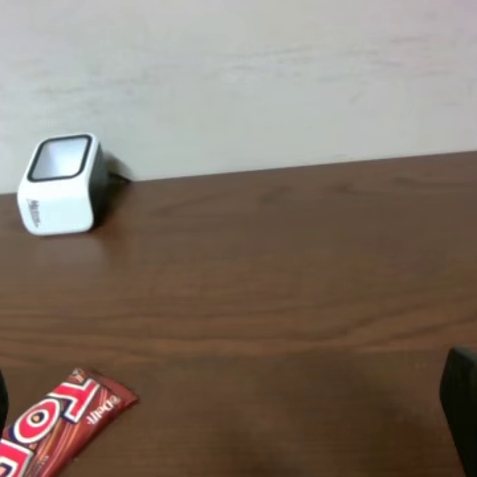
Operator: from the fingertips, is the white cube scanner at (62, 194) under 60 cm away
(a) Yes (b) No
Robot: a
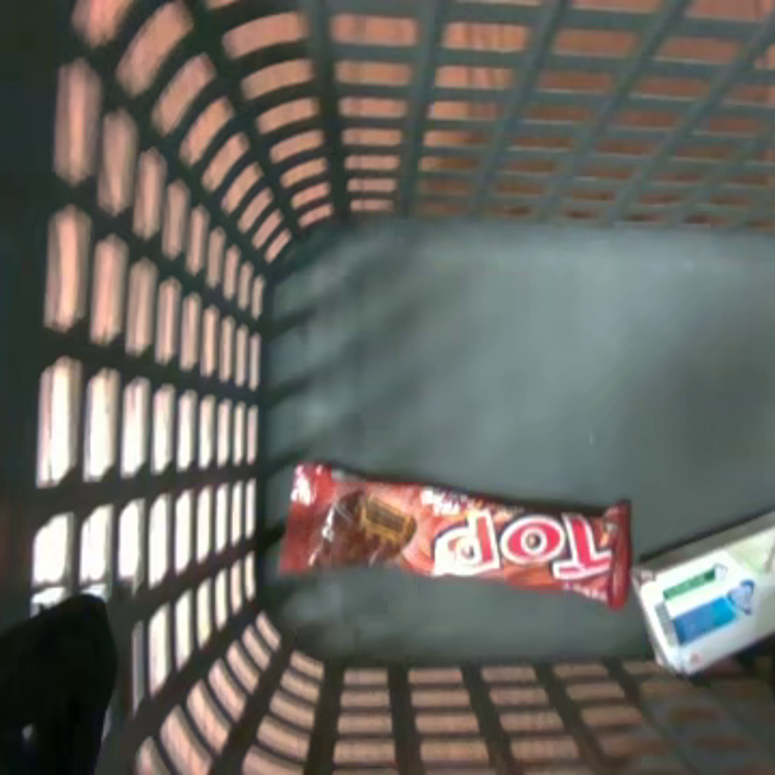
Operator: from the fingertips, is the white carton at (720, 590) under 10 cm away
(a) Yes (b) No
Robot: b
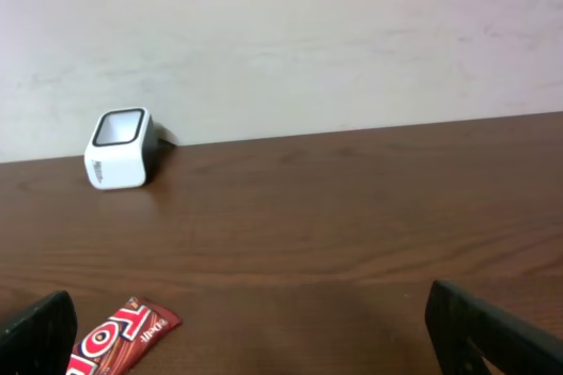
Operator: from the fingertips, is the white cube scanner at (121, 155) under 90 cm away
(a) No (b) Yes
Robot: b
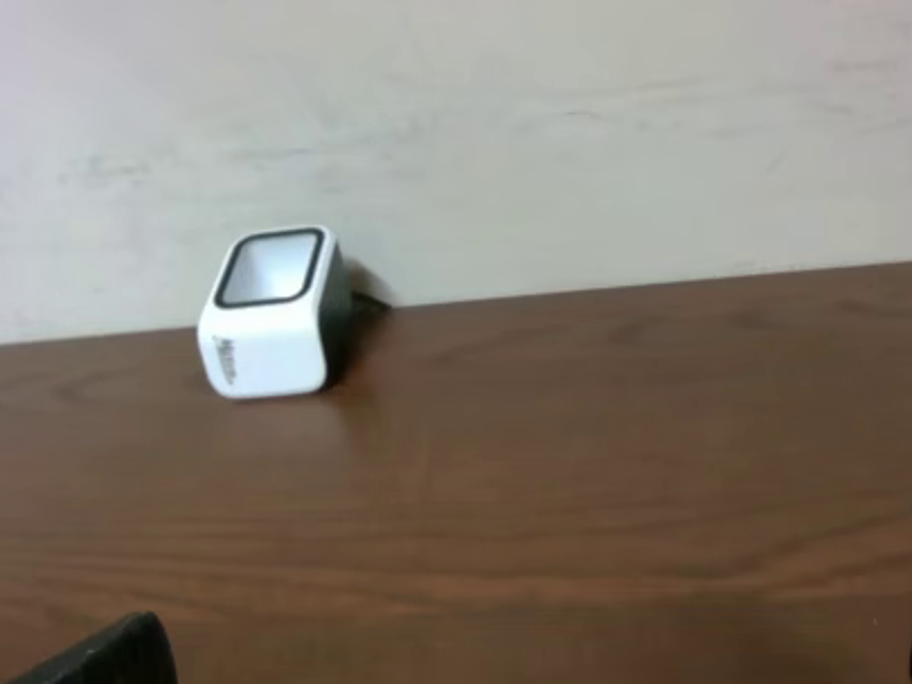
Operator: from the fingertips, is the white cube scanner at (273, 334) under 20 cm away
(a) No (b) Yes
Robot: a
